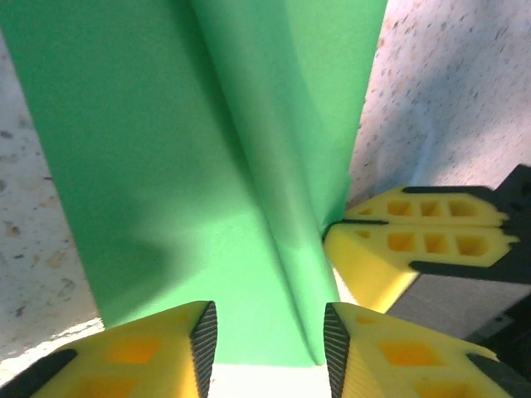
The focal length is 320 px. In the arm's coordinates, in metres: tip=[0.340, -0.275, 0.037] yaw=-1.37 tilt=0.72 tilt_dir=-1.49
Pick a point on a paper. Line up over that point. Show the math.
Paper: pixel (207, 166)
Going straight down, the gripper lands at: (221, 269)
Gap right in the picture: about -0.001 m
Gap up in the picture: about 0.040 m
Picture right, in the arm's axes = (cos(yaw), sin(yaw)) = (cos(-1.37), sin(-1.37)) = (0.199, -0.980)
Picture up, in the arm's axes = (-sin(yaw), cos(yaw)) = (0.980, 0.199)
Move = gap right * picture right + gap up * picture up = -0.001 * (0.199, -0.980) + 0.040 * (0.980, 0.199) = (0.039, 0.009) m
New position = tip + move = (0.340, -0.275) + (0.039, 0.009) = (0.379, -0.266) m
Length of the move = sqrt(0.039^2 + 0.009^2) = 0.040 m
Lined up before moving (within 0.02 m)? 0.040 >= 0.02, so no
